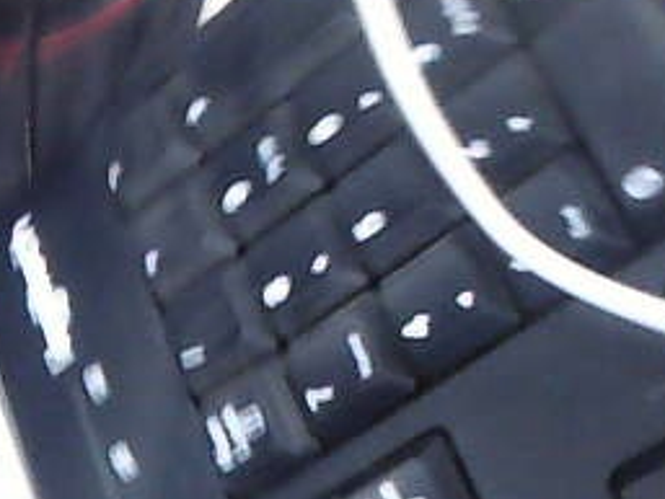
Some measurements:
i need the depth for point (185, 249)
0.203 metres
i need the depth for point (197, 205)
0.203 metres
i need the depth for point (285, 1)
0.202 metres
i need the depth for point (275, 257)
0.192 metres
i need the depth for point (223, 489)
0.189 metres
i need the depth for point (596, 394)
0.159 metres
